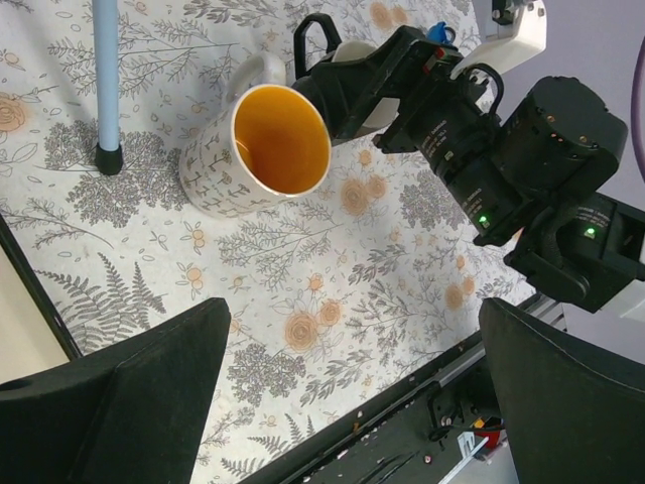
How far do I need to slide sideways to line up with the black handle?
A: 25 millimeters to the right
B: 25 millimeters to the left
B
Distance of the black handle from the lens?
A: 862 millimeters
B: 1891 millimeters
C: 393 millimeters
C
Would the gripper still be short of the strawberry tray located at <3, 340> after advancing 79 millimeters in the direction it points?
A: Yes
B: No
B
how far left-right is the mug located at <284, 141> relative to the hand
A: 68 millimeters to the left
B: 68 millimeters to the right
A
In this wrist-cam shot, is the strawberry tray on the left or the right side of the fingers?
A: right
B: left
B
